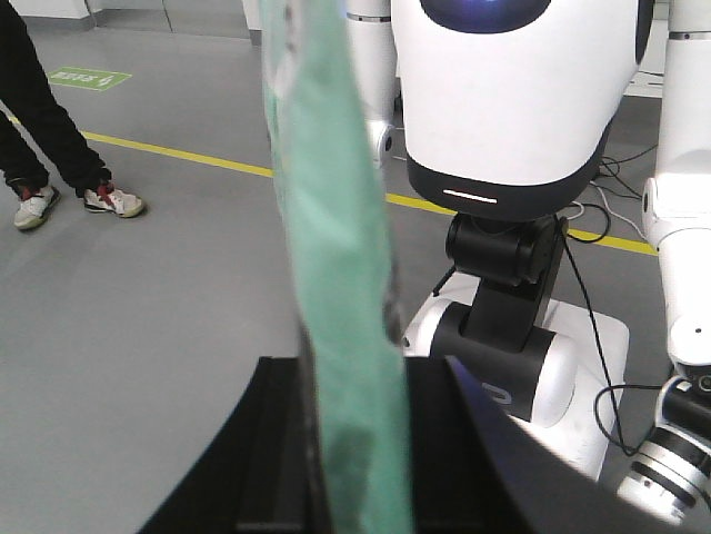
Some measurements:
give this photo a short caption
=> white robot behind a blurry teal object
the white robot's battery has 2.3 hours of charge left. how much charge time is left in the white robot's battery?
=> it has 2.3 hours of charge left.
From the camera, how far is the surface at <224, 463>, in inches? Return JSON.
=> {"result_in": 3.3}
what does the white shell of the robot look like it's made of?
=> it looks like smooth, hard plastic.
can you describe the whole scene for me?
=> a blurry teal and whitish object fills the middle of the view, with dark gripper parts below it. behind it is a white and black robot with loose cables, standing on a grey floor with a yellow line. at the upper left you can see someone's legs in dark trousers and sneakers.
